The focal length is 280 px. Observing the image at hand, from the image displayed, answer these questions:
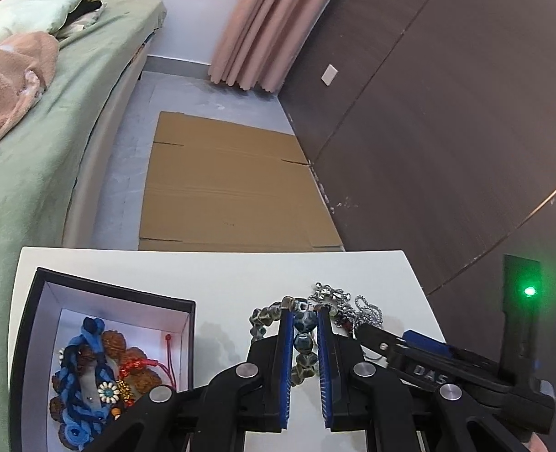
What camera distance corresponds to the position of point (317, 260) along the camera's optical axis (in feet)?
0.97

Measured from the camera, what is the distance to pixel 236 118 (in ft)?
4.28

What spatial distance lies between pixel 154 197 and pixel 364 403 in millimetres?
878

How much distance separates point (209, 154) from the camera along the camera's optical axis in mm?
1053

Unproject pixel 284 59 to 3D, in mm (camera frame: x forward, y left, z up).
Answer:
(1365, -15, 929)

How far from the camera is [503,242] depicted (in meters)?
0.49

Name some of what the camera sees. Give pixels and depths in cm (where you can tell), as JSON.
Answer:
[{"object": "grey-blue beaded bracelet", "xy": [305, 344]}, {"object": "white table", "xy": [220, 282], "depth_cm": 23.6}, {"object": "black box", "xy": [111, 300], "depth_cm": 14.6}, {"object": "dark wood wall", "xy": [485, 136], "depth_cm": 54.2}, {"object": "flower bracelet", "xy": [108, 390]}, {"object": "green cover", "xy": [6, 209]}]

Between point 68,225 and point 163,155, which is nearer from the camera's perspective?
point 68,225

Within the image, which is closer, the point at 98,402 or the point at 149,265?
the point at 98,402

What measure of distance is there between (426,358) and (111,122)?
803mm

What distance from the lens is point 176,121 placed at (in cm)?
110.7

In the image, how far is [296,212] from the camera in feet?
3.40

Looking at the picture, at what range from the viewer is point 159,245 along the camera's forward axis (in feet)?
2.40

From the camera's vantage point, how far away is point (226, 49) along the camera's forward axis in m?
1.22

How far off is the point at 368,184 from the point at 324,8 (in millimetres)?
1134

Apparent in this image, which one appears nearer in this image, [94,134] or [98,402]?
[98,402]

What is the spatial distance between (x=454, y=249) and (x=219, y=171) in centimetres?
81.8

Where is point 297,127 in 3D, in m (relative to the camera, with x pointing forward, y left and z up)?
(1.388, -0.095, 0.509)
